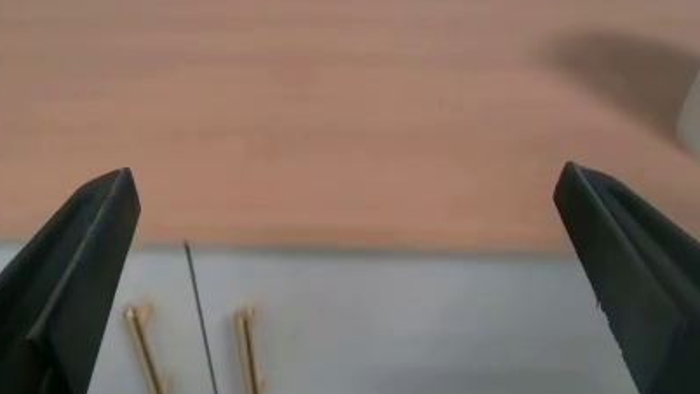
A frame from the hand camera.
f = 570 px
**Question:** Please report the distance between the lens and the point at (439, 333). Measure in cm. Round it. Leave out the unit.
**Answer:** 43

**Question:** How distant is the point at (450, 44) from the point at (281, 187) (cm)? Round it. Leave out the unit.
**Answer:** 31

**Question:** What's the camera depth reading for the point at (450, 44) (cm)? Round it. Leave out the unit.
**Answer:** 60

**Question:** What's the as-the-crow-flies distance from the point at (157, 346) to the point at (624, 82) (cm)? Round it. Leave out the unit.
**Answer:** 48

**Question:** distance the point at (444, 363) and the point at (208, 119)
Measure in cm. Round it. Leave out the unit.
**Answer:** 28

**Question:** In this image, which is closer: the point at (281, 187) or the point at (208, 119)?
**Answer:** point at (281, 187)

